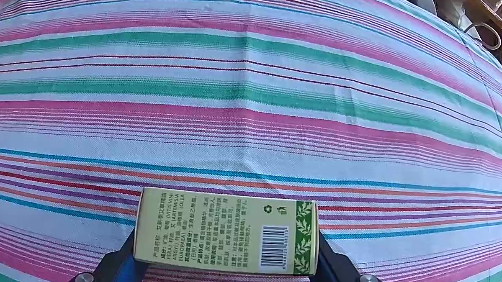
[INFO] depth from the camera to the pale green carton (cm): 9.3
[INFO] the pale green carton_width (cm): 3.0
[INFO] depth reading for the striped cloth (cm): 15.8
